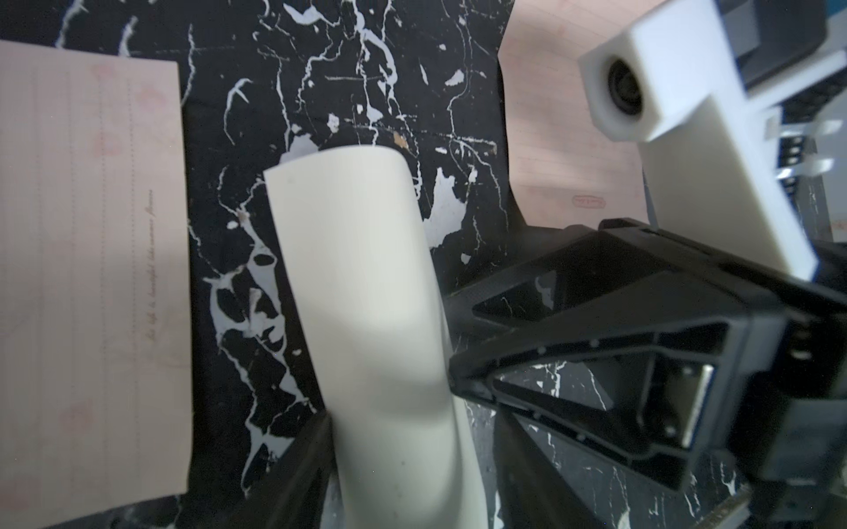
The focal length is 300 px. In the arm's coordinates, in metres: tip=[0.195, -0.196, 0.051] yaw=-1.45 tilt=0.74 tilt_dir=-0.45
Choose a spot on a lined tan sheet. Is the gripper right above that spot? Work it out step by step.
Lined tan sheet: at (95, 318)
Where the gripper would land: (374, 391)
Error right in the picture ≈ -0.094 m
Error up in the picture ≈ 0.033 m
Picture right, in the arm's axes = (cos(yaw), sin(yaw)) = (cos(-1.45), sin(-1.45)) = (0.121, -0.993)
Picture up, in the arm's axes = (-sin(yaw), cos(yaw)) = (0.993, 0.121)
Move = error right × picture right + error up × picture up = -0.094 × (0.121, -0.993) + 0.033 × (0.993, 0.121) = (0.021, 0.097) m
Target = tip + move = (0.195, -0.196) + (0.021, 0.097) = (0.216, -0.099) m
Length of the move = √(0.021² + 0.097²) = 0.099 m
Lined up (within 0.02 m)? 0.099 ≥ 0.02, so no
